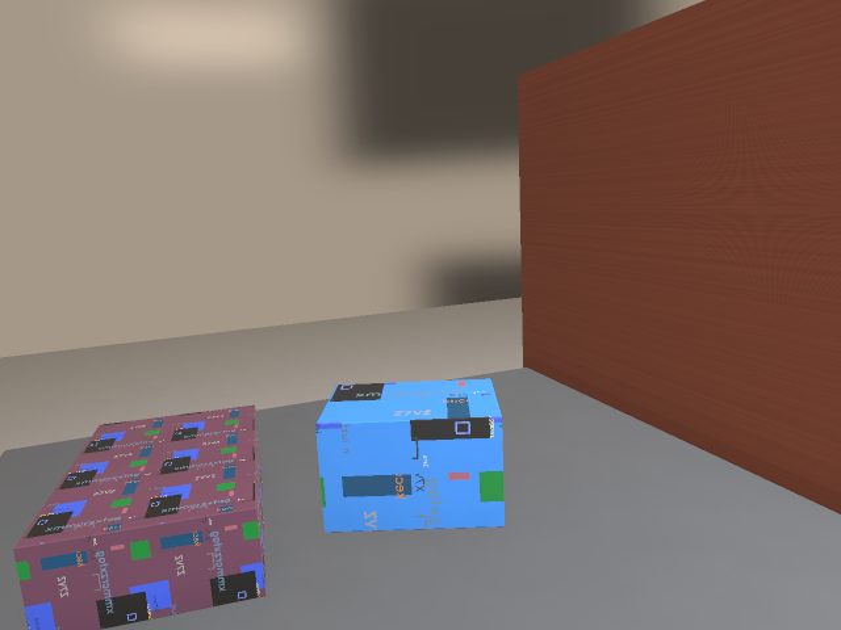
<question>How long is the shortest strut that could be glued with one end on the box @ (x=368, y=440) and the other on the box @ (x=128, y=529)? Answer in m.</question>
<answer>0.05 meters</answer>
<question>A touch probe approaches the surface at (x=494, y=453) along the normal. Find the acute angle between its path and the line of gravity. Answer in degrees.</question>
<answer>90 deg</answer>
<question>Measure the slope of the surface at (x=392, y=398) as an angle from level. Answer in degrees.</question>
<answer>0 deg</answer>
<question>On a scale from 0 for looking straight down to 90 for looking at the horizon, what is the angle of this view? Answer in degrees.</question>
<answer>79 deg</answer>
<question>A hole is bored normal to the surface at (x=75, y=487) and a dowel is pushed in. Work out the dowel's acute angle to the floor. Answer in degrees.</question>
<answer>90 deg</answer>
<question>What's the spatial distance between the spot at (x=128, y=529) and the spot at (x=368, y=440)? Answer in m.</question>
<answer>0.19 meters</answer>
